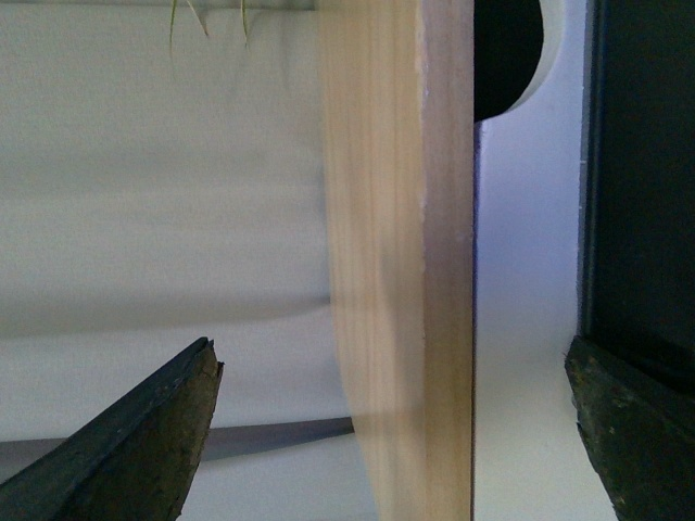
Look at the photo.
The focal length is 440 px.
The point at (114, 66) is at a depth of 28.5 cm.
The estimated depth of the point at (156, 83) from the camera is 29.2 cm.
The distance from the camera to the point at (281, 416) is 33.6 cm.
